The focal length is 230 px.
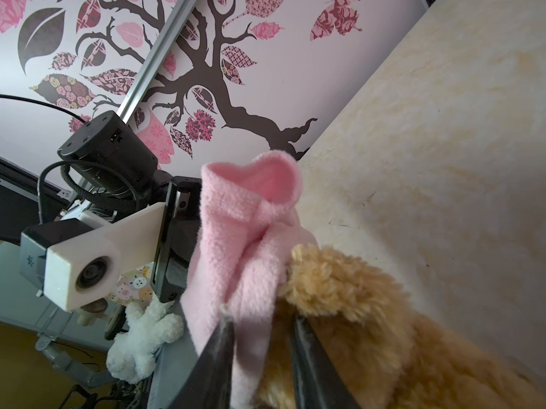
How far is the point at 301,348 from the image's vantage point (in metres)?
0.075

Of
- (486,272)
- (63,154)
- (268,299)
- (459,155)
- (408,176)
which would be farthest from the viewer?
(408,176)

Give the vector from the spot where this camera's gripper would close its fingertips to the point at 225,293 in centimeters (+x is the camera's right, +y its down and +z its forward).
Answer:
(-1.3, -1.3, -0.4)

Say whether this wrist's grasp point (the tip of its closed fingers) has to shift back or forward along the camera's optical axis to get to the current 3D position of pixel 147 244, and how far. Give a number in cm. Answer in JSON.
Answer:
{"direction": "forward", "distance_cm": 8.2}

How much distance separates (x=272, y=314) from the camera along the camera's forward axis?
88 millimetres

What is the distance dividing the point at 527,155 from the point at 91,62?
802mm

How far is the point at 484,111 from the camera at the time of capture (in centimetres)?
33.8

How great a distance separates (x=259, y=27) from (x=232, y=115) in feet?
0.695

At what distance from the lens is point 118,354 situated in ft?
2.262

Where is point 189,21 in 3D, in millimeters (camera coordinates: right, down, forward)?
(-199, -407, 516)

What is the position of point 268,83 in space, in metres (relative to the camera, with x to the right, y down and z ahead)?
(-0.014, -0.313, 0.620)

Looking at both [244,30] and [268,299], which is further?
[244,30]

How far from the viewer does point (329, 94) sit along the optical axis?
26.29 inches

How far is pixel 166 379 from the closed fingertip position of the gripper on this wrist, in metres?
0.705

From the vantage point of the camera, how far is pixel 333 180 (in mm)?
512

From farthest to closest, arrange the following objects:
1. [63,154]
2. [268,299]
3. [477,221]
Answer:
[477,221] → [63,154] → [268,299]

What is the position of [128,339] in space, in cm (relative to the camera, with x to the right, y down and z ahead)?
(-44.6, 39.0, 70.1)

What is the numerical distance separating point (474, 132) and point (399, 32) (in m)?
0.459

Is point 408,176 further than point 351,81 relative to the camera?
No

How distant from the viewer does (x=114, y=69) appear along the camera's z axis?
523mm

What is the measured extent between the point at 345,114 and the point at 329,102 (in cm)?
9.6

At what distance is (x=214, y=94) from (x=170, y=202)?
1.660 feet

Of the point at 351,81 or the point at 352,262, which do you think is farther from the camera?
the point at 351,81

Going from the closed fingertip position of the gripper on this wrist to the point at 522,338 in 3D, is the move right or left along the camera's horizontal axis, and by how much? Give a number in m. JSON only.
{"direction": "right", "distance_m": 0.223}

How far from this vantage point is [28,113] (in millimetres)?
524

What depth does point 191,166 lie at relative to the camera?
67.7cm

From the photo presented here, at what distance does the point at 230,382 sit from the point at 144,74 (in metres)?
0.628
